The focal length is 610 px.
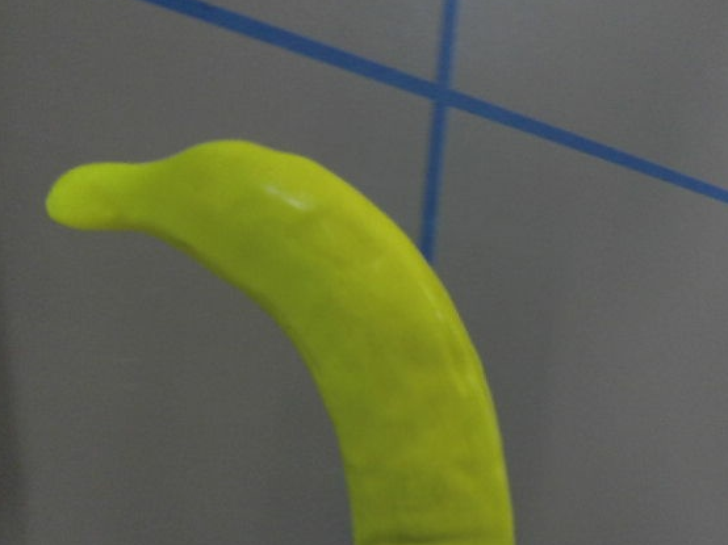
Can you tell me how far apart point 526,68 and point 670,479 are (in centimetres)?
31.5

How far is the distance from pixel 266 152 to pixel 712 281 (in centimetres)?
44.0

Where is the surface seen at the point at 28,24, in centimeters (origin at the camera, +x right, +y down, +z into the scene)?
(-14.6, -10.8, 27.1)

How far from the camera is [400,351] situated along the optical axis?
0.404 ft

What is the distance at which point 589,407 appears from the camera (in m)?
0.408

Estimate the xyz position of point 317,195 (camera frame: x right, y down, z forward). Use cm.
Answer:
(-1.0, -1.6, 12.9)

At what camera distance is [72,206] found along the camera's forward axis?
0.539 feet

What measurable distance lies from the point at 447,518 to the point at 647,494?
1.236ft

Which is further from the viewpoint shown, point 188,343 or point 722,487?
point 722,487

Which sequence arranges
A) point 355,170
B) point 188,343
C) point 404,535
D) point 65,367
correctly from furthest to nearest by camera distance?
point 355,170 > point 188,343 > point 65,367 > point 404,535

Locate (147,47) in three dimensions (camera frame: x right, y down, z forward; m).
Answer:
(-0.101, -0.106, 0.292)

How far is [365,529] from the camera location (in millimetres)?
130

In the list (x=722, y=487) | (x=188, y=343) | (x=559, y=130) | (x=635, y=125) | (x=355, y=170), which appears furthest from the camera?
(x=722, y=487)

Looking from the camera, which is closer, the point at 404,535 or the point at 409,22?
the point at 404,535

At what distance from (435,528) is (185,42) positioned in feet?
0.851

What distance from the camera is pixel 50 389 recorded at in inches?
10.77

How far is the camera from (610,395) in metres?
0.417

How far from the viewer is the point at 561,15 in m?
0.399

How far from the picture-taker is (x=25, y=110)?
0.270m

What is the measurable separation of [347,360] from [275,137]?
21.6 cm

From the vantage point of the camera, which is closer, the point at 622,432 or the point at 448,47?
the point at 448,47

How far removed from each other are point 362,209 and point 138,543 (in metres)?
0.234

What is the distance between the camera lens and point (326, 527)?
0.328 meters
